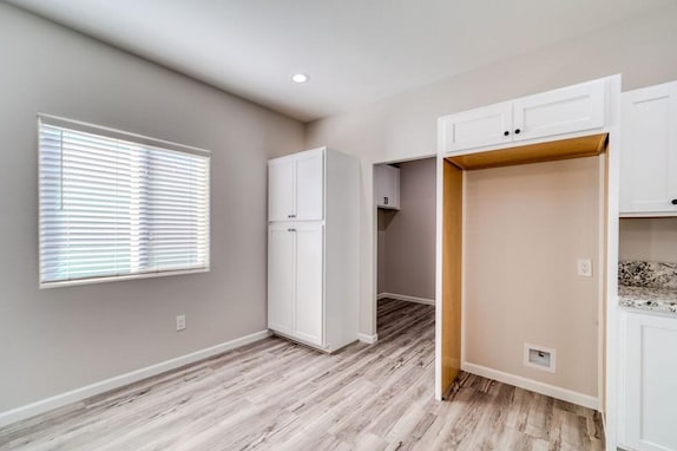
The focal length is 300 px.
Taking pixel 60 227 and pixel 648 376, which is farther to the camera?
pixel 60 227

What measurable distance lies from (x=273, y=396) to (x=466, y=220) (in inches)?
85.4

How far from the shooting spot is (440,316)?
89.5 inches

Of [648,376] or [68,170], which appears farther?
[68,170]

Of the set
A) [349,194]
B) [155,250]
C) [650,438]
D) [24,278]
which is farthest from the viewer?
[349,194]

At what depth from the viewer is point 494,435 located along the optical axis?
6.13 ft

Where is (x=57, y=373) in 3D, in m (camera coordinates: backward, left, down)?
(-2.12, 1.99, 1.05)

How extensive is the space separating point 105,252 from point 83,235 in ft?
0.62

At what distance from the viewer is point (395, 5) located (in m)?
1.99

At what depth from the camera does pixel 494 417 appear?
2.05 metres

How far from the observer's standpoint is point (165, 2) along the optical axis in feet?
6.40

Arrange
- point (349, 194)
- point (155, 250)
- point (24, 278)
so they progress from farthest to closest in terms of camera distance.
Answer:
1. point (349, 194)
2. point (155, 250)
3. point (24, 278)

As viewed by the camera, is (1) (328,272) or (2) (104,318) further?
(1) (328,272)

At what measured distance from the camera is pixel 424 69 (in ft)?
9.03

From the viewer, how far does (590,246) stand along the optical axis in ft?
7.14

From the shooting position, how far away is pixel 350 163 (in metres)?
3.41

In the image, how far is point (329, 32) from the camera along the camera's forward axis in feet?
7.39

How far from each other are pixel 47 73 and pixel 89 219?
3.38 ft

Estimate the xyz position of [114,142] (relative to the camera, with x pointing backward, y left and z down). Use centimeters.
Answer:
(-243, 178, -66)

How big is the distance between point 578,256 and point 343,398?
204 cm

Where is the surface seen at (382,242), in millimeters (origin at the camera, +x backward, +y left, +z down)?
(-5677, -831, 327)

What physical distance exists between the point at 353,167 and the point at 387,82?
919 mm

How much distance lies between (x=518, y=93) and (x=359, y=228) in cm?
194
